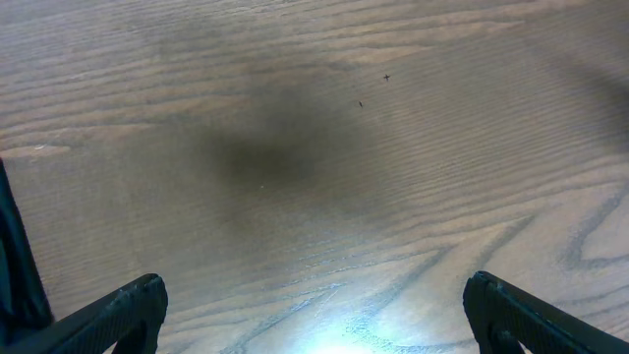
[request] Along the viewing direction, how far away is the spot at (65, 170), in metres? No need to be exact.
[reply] 0.27m
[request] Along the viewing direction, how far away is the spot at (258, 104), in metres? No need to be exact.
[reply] 0.29m
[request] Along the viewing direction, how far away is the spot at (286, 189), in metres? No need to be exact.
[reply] 0.27m
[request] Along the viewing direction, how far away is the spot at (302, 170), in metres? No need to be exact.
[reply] 0.28m
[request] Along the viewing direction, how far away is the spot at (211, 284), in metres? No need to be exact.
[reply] 0.25m
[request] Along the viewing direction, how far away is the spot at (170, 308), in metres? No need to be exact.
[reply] 0.24m
